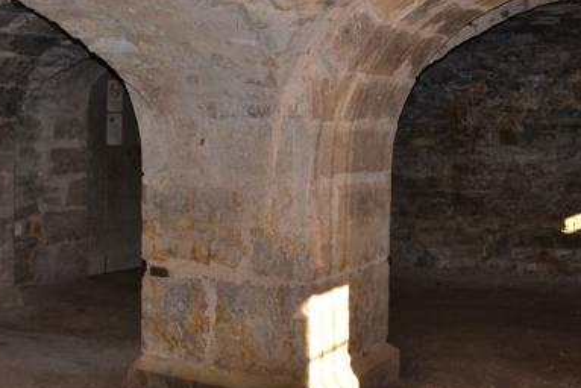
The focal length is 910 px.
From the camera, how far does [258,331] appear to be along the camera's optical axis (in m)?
4.72

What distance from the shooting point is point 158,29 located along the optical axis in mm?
4491

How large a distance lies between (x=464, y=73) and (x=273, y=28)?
17.1ft

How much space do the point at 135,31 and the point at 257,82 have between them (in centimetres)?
68

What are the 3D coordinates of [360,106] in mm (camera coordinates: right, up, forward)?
(372, 467, 4883)

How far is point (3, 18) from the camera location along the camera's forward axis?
6.10 meters

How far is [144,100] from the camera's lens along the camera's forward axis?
16.1 feet

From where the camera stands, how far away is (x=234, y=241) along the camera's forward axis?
4.76 metres

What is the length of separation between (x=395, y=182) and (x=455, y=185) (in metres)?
0.63

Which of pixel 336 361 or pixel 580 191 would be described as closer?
pixel 336 361

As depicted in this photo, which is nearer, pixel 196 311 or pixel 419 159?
pixel 196 311

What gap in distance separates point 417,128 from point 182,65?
5219mm

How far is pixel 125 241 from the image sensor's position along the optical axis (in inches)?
358

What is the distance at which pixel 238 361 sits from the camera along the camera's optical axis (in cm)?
479

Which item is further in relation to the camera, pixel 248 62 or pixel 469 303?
pixel 469 303

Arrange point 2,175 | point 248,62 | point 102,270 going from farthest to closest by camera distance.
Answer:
point 102,270
point 2,175
point 248,62

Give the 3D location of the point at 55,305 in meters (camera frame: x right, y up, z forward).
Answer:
(-1.93, -0.92, 7.47)

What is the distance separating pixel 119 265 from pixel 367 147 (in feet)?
15.0

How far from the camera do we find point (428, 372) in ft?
18.9

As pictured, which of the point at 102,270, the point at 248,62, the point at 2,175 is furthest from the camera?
the point at 102,270

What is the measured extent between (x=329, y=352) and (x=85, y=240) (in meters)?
4.30

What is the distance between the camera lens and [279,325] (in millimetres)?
4666

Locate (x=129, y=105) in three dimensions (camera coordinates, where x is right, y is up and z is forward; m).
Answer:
(-1.59, 0.87, 8.89)
